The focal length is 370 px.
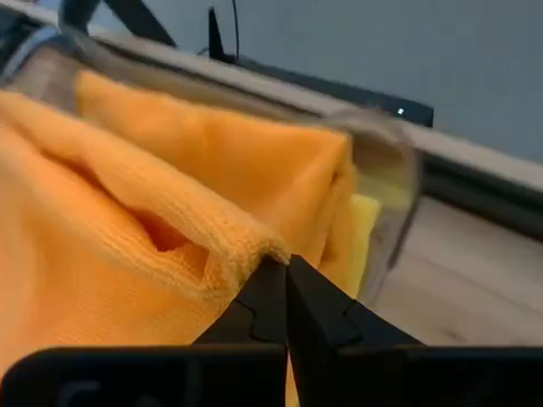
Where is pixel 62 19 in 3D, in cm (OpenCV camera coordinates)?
(-21.6, -19.0, 36.7)

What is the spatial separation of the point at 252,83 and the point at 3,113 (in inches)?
7.00

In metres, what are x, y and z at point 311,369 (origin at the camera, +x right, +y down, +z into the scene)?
(0.008, 0.034, 0.075)

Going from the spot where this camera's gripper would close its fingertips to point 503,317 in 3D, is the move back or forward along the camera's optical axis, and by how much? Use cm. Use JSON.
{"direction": "forward", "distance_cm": 8.7}

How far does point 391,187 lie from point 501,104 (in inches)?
31.16

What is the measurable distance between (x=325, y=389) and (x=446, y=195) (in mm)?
193

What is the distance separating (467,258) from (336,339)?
0.18 m

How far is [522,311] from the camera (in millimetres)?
195

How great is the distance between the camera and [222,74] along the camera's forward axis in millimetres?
311

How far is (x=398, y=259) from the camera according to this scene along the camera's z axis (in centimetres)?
22.4

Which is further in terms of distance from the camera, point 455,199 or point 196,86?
point 196,86

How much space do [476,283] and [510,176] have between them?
0.07 m

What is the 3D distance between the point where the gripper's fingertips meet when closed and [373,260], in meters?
0.14

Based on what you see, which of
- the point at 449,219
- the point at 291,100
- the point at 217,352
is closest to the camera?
the point at 217,352

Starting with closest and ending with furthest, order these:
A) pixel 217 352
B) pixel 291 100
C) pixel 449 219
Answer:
1. pixel 217 352
2. pixel 449 219
3. pixel 291 100

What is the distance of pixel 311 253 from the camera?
167mm

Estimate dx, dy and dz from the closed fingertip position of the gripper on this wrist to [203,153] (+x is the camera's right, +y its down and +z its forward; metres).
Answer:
(-0.045, -0.048, 0.099)

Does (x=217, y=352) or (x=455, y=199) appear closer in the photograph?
(x=217, y=352)

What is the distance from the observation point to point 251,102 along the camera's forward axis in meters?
0.29

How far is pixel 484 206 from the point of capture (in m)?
0.22

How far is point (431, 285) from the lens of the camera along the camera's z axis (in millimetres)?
213

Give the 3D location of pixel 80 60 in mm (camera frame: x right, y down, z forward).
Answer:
(-212, -159, 396)

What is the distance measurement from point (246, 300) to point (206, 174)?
14.1cm

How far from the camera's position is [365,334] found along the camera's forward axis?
6.3cm

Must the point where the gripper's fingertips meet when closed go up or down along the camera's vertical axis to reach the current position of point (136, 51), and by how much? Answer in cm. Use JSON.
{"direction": "up", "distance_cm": 16.9}

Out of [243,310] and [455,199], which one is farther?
[455,199]

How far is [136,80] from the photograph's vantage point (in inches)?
13.49
